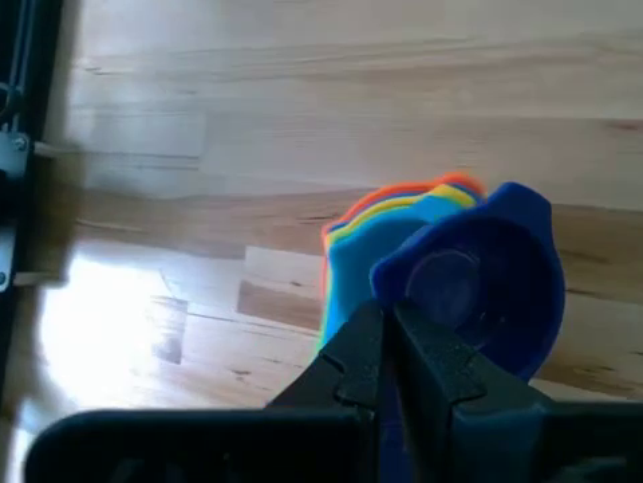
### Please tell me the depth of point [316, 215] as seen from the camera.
26.8 centimeters

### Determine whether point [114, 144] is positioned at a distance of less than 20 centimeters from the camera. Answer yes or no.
no

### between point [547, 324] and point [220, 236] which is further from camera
point [220, 236]

